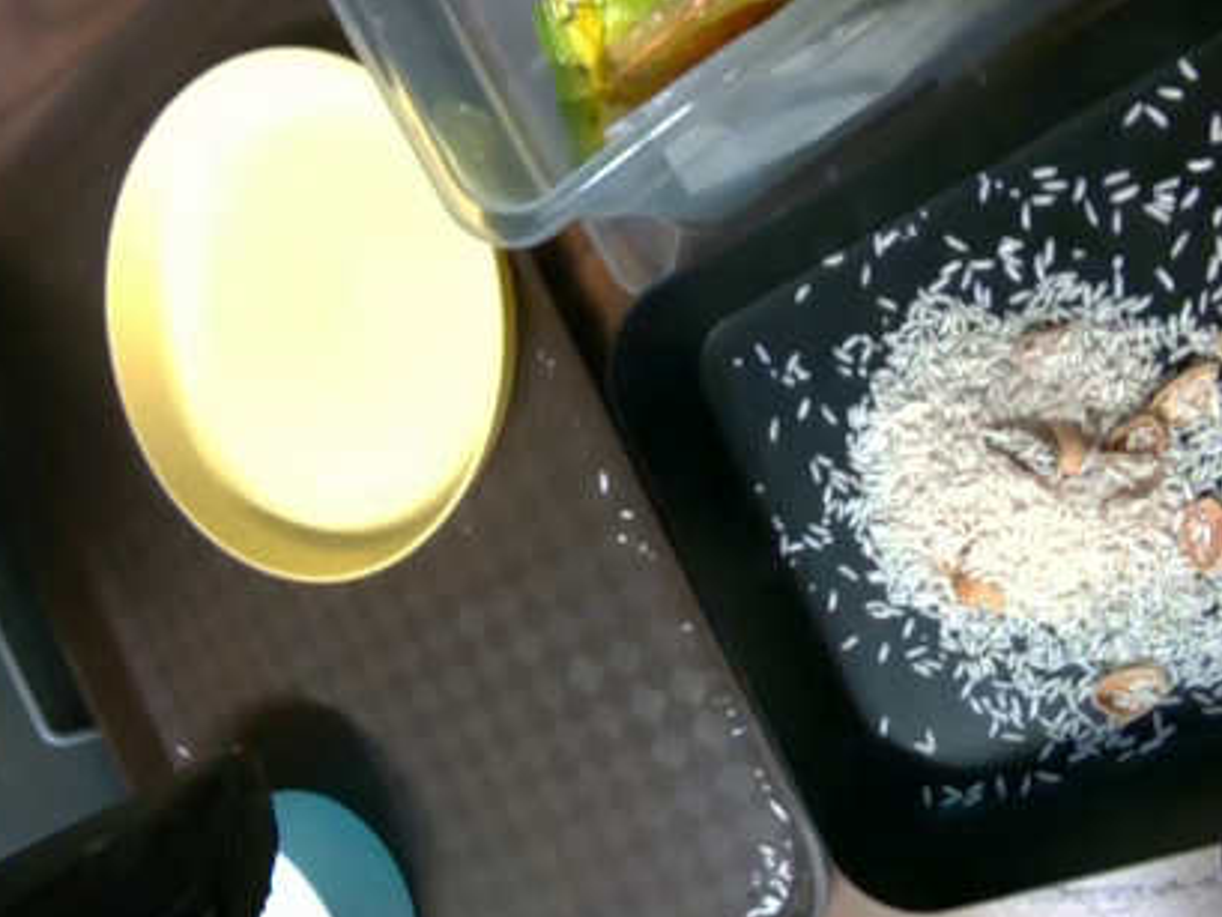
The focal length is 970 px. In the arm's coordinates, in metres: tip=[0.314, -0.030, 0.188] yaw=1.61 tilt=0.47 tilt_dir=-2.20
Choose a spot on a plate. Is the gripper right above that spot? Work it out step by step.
Plate: pixel (306, 294)
Where the gripper would land: (1000, 518)
Error right in the picture ≈ -0.253 m
Error up in the picture ≈ 0.065 m
Picture right, in the arm's axes = (cos(yaw), sin(yaw)) = (cos(1.61), sin(1.61)) = (-0.039, 0.999)
Picture up, in the arm's axes = (-sin(yaw), cos(yaw)) = (-0.999, -0.039)
Move = error right × picture right + error up × picture up = -0.253 × (-0.039, 0.999) + 0.065 × (-0.999, -0.039) = (-0.055, -0.255) m
Target = tip + move = (0.314, -0.030) + (-0.055, -0.255) = (0.259, -0.285) m
Length of the move = √((-0.055)² + (-0.255)²) = 0.261 m
Lined up (within 0.02 m)? 0.261 ≥ 0.02, so no
